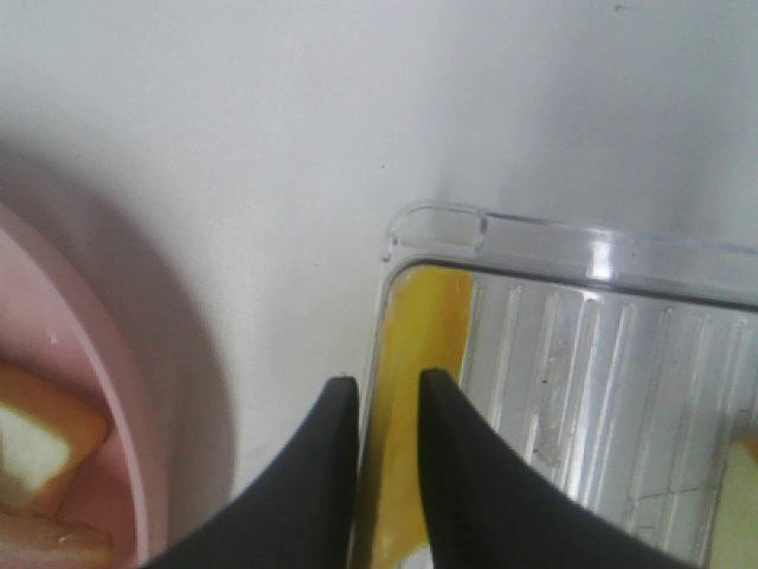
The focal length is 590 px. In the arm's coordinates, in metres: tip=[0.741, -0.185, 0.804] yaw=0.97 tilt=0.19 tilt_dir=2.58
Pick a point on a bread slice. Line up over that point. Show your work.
Bread slice: at (51, 432)
Going straight down, the gripper lands at: (375, 331)
Gap right in the picture: about -0.087 m
Gap up in the picture: about -0.022 m
Picture right, in the arm's axes = (cos(yaw), sin(yaw)) = (cos(0.97), sin(0.97)) = (0.565, 0.825)
Picture up, in the arm's axes = (-sin(yaw), cos(yaw)) = (-0.825, 0.565)
Move = gap right * picture right + gap up * picture up = -0.087 * (0.565, 0.825) + (-0.022) * (-0.825, 0.565) = (-0.031, -0.084) m
New position = tip + move = (0.741, -0.185) + (-0.031, -0.084) = (0.710, -0.269) m
Length of the move = sqrt((-0.031)^2 + (-0.084)^2) = 0.090 m
Lined up to begin with (within 0.02 m)? 0.090 >= 0.02, so no
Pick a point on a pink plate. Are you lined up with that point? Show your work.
Pink plate: at (59, 334)
Going straight down, the gripper lands at: (375, 331)
Gap right in the picture: about -0.094 m
Gap up in the picture: about -0.001 m
Picture right, in the arm's axes = (cos(yaw), sin(yaw)) = (cos(0.97), sin(0.97)) = (0.565, 0.825)
Picture up, in the arm's axes = (-sin(yaw), cos(yaw)) = (-0.825, 0.565)
Move = gap right * picture right + gap up * picture up = -0.094 * (0.565, 0.825) + (-0.001) * (-0.825, 0.565) = (-0.052, -0.078) m
New position = tip + move = (0.741, -0.185) + (-0.052, -0.078) = (0.689, -0.263) m
Length of the move = sqrt((-0.052)^2 + (-0.078)^2) = 0.094 m
Lined up (within 0.02 m)? 0.094 >= 0.02, so no
